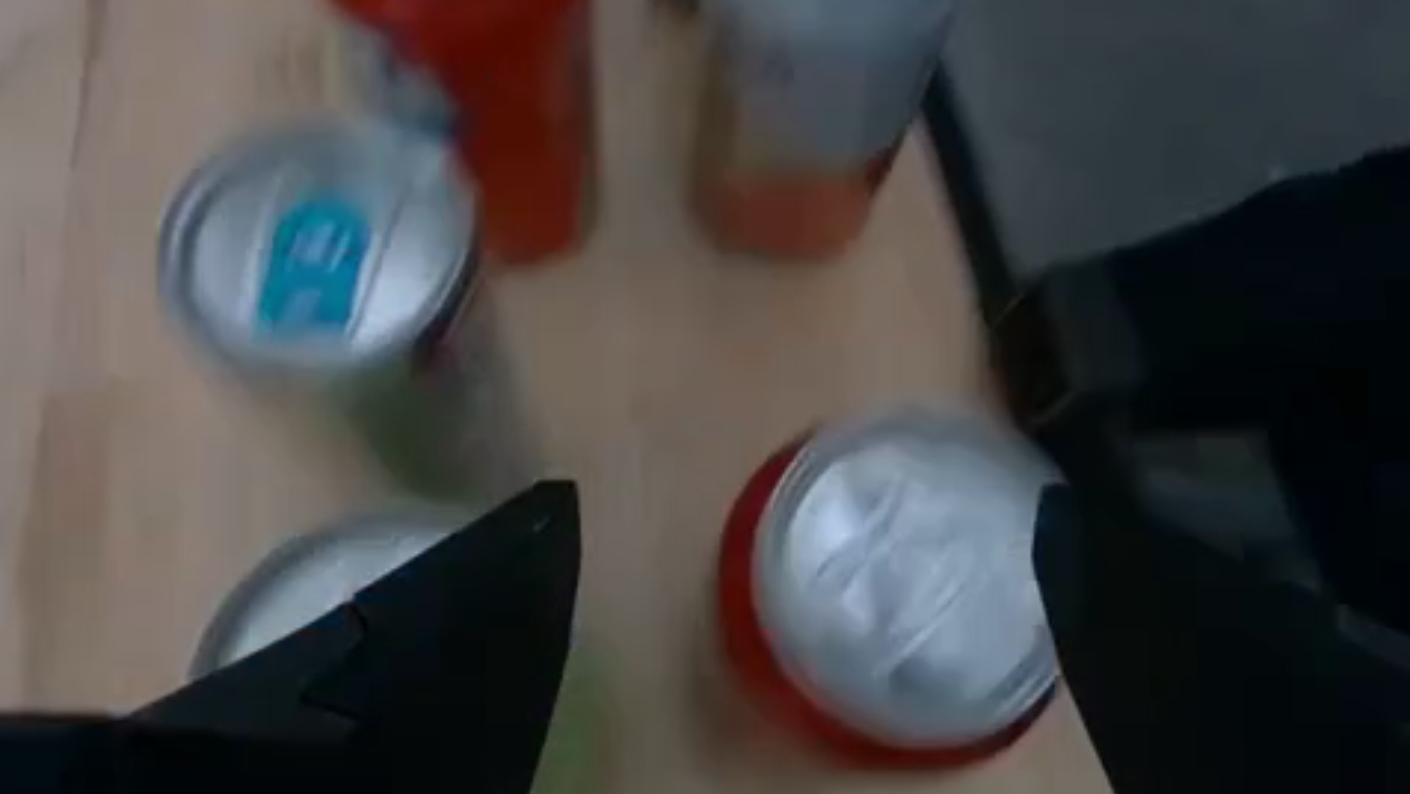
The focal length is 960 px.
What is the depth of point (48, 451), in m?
0.319
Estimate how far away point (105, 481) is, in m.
0.316
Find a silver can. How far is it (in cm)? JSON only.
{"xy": [318, 250], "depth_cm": 16.1}
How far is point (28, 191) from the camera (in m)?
0.356
